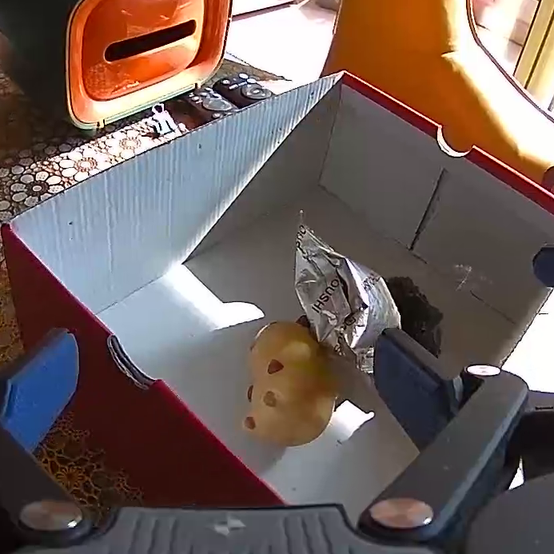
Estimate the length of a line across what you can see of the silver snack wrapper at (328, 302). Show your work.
Actual size: about 4.6 cm
Endpoints: (310, 327), (359, 264)
Size in the image = sqrt((359 - 310)^2 + (327 - 264)^2) = 80 px
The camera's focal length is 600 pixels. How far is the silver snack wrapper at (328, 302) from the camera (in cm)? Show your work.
Distance = focal length * actual size / size in the image = 600 * 4.6 / 80 = 34.5 cm
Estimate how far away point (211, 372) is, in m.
0.351
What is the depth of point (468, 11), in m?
0.720
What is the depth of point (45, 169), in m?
0.484
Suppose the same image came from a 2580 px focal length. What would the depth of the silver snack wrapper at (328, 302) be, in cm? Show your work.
Distance = focal length * actual size / size in the image = 2580 * 4.6 / 80 = 148.3 cm
